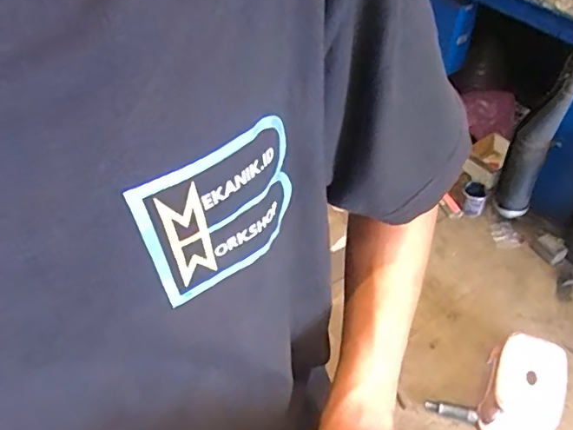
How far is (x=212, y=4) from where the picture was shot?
0.19 meters

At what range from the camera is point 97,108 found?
177 mm

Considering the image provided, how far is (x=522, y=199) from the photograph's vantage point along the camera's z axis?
5.977ft

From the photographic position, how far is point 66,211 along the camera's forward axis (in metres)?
0.19

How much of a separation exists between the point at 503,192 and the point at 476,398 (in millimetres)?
855

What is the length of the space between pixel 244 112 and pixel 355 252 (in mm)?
202

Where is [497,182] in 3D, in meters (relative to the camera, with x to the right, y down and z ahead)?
(0.852, -0.129, 1.954)

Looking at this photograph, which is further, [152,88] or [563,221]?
[563,221]

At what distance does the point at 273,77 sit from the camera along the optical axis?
0.726 ft

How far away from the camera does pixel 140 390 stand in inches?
10.45

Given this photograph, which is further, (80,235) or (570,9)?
(570,9)

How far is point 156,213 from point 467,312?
1.62m

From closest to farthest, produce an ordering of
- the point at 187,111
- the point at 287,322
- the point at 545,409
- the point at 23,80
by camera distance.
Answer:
the point at 23,80, the point at 187,111, the point at 287,322, the point at 545,409

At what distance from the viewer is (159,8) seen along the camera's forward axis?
177 millimetres

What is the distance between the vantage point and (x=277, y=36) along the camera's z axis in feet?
0.70

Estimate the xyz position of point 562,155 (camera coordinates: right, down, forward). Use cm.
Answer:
(99.5, -21.4, 172.6)

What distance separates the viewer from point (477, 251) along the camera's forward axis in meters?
1.74

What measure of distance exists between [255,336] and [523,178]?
1.74m

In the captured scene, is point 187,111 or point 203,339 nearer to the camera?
point 187,111

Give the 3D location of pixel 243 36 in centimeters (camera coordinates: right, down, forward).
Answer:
(-1.6, -6.8, 20.3)

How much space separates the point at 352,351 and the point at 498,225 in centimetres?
178.4

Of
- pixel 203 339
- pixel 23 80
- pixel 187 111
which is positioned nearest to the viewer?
pixel 23 80

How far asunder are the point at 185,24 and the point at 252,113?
46mm
